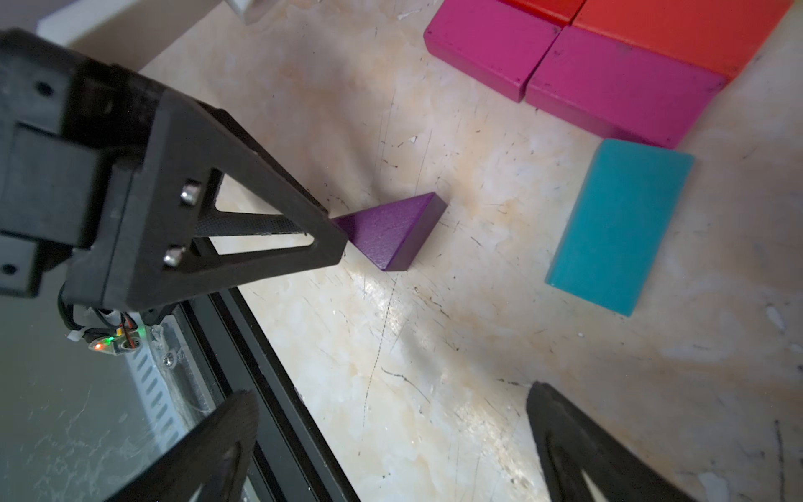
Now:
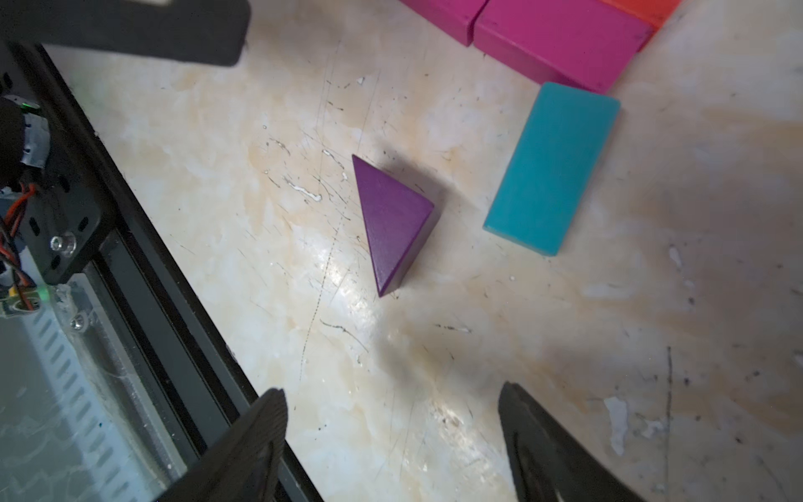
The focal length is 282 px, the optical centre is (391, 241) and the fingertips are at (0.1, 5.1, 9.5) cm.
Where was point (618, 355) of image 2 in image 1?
[712, 425]
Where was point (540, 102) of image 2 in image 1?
[601, 159]
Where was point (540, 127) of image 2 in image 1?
[604, 184]
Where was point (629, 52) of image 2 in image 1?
[701, 105]
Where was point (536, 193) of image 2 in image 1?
[604, 251]
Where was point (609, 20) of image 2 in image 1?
[674, 74]
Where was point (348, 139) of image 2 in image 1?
[403, 194]
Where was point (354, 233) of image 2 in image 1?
[411, 284]
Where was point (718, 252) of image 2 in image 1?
out of view
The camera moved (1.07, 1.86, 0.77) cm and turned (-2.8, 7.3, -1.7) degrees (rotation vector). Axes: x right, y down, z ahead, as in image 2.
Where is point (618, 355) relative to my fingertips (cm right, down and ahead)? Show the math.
Same point in image 1: (712, 425)
Lens distortion: small, but non-square pixels can throw off triangulation
Estimated depth ≈ 11.7 cm
Right of the camera ≈ 9.5 cm
Down from the camera ≈ 4.4 cm
Offset = (right, down, depth) − fingertips = (9.5, 4.4, 11.7) − (0.1, 5.1, 9.5) = (9.4, -0.7, 2.2) cm
Between the fingers? no
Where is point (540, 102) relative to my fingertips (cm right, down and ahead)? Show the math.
Same point in image 1: (601, 159)
Lens distortion: small
Without the rotation = (601, 159) rotated by (2.8, -7.3, 1.7) degrees = (554, 157)
Disparity in y = 157 − 102 = 55 px
Pixels from centre = 157 − 241 = -84 px
Depth = (focal length × move down − pixels from centre × move ahead) ÷ disparity = (282 × 1.86 − (-84) × 0.77) ÷ 55 = (524.52 − (-64.68)) ÷ 55 = 589.2 ÷ 55 = 10.7 cm
Right of the camera ≈ 5.7 cm
Down from the camera ≈ -4.9 cm
Offset = (right, down, depth) − fingertips = (5.7, -4.9, 10.7) − (0.1, 5.1, 9.5) = (5.6, -10.0, 1.2) cm
Between the fingers? no
